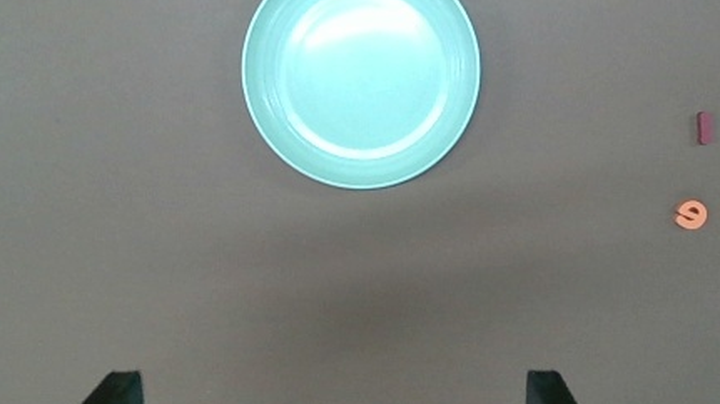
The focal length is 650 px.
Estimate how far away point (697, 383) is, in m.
0.58
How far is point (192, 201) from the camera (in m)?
0.58
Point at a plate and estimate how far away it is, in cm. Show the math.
Pixel: (360, 50)
Opposite edges: (243, 69), (478, 69)
Span in pixels = 478 - 243 = 235 px
Actual span ≈ 19.6 cm
Depth = focal length * actual span / span in pixels = 650 * 19.6 / 235 = 54.2 cm
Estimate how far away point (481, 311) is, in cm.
58.1
